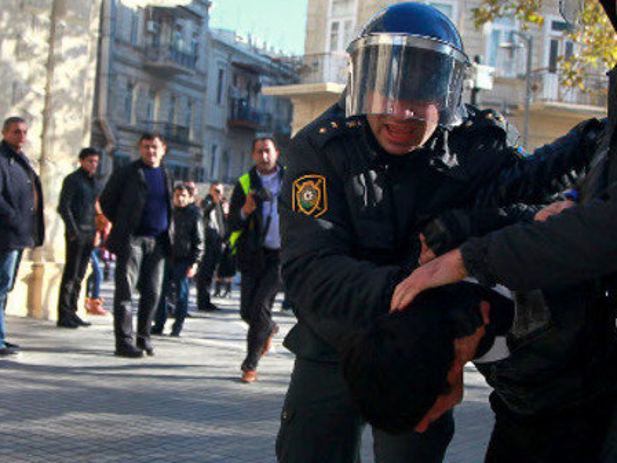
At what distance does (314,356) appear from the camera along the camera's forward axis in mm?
3125

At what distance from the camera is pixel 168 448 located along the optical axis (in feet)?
18.4

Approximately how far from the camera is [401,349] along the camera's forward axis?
2237 millimetres

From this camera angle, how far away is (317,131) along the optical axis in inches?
123

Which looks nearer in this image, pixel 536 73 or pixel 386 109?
pixel 386 109

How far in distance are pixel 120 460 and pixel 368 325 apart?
3.10 m

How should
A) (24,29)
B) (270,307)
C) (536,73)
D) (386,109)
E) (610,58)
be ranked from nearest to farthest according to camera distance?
(386,109)
(270,307)
(24,29)
(610,58)
(536,73)

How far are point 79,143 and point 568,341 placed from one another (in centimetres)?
1081

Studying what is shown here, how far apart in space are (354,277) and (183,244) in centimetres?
996

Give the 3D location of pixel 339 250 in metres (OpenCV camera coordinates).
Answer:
(0.09, 0.05, 2.91)

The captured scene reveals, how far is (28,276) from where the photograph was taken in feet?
39.0

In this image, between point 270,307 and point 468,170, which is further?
point 270,307

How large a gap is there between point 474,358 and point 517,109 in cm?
2950

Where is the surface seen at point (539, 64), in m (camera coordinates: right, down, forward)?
(7.18, -5.21, 32.51)

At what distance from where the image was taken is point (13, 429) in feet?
19.1

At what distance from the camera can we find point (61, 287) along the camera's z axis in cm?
1111

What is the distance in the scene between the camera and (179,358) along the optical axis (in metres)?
9.28

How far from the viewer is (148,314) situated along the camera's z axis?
922cm

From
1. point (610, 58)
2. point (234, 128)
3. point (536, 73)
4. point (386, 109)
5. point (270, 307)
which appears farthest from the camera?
point (234, 128)

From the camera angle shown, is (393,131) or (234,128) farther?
(234,128)

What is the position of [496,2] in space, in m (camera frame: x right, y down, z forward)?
(2.56, -3.12, 14.19)

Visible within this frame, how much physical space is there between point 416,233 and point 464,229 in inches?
20.0

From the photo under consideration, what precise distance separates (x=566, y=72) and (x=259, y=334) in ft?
31.5
